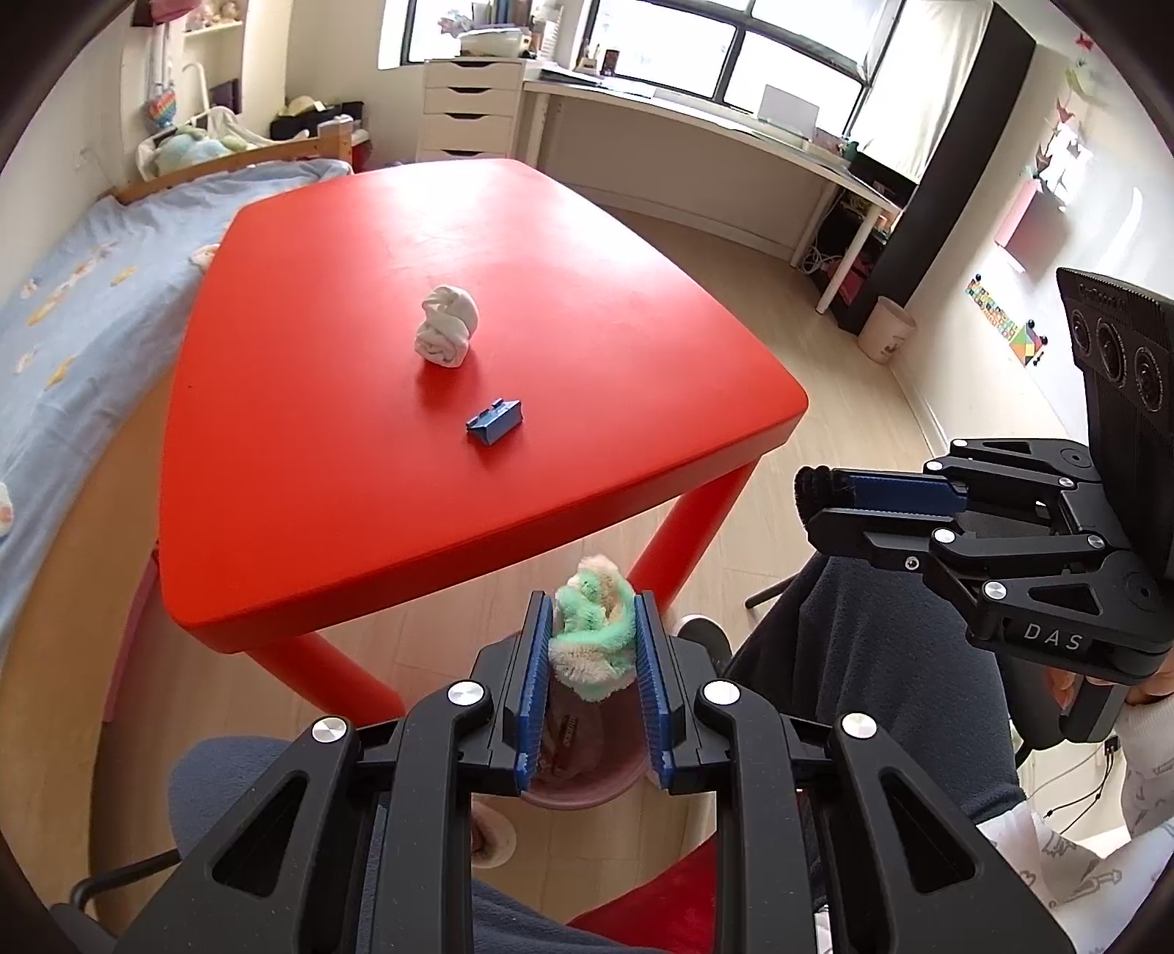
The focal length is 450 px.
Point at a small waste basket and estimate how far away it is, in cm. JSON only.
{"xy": [886, 331], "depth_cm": 141.5}
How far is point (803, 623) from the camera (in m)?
0.311
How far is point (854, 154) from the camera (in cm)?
136.4
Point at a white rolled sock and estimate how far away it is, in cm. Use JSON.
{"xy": [446, 327], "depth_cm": 28.0}
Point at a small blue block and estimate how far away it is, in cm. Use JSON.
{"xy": [496, 423], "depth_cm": 26.4}
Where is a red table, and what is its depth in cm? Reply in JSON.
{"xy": [353, 456], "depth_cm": 24.4}
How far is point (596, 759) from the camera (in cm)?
54.7
